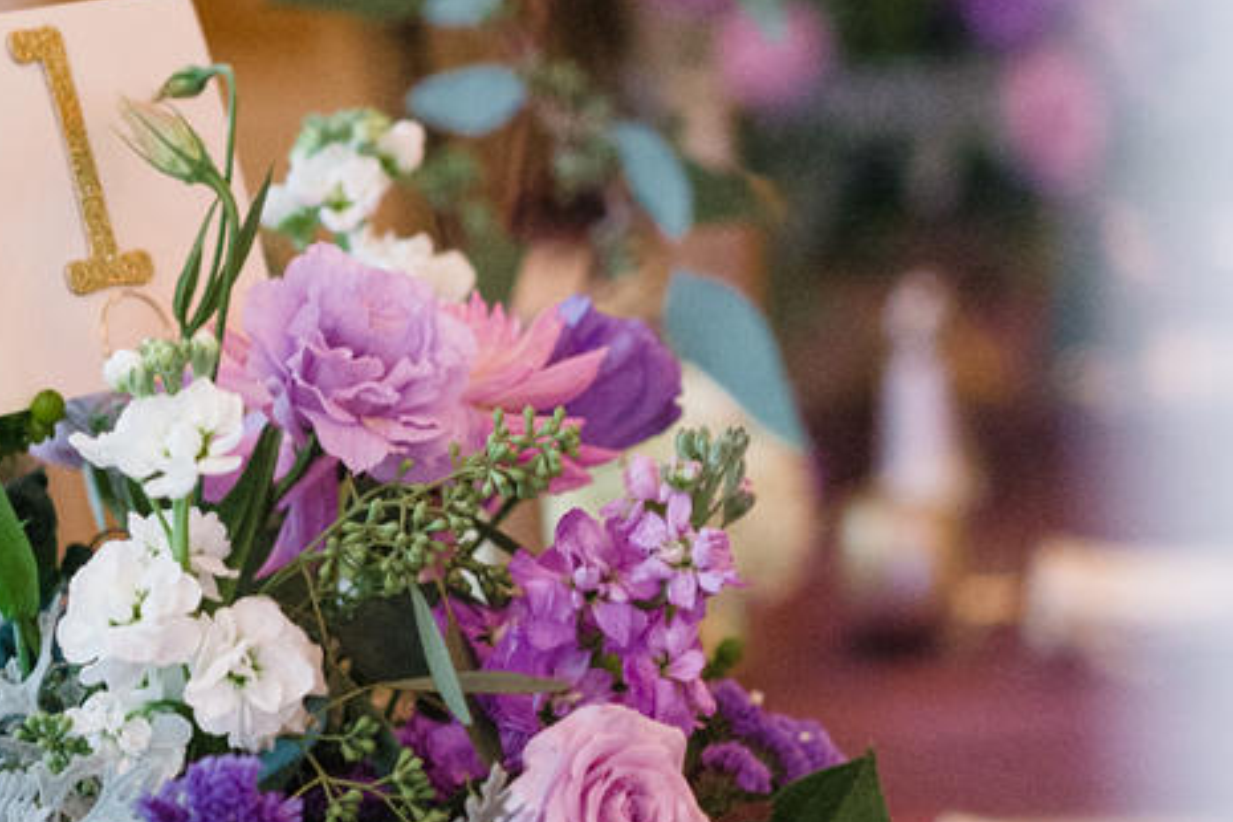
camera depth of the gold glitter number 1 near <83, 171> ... 1.024 m.
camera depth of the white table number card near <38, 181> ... 1.015 m.
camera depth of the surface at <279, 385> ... 0.943 m.
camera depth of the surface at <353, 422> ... 0.937 m.
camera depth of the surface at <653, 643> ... 0.962 m.
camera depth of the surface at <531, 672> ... 0.968 m.
